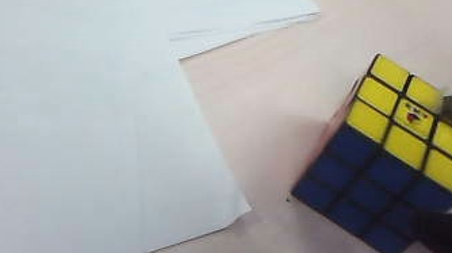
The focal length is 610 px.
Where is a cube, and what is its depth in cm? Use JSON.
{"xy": [393, 158], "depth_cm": 25.1}
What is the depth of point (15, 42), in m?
0.293
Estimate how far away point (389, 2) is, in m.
0.436
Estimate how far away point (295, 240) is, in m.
0.277
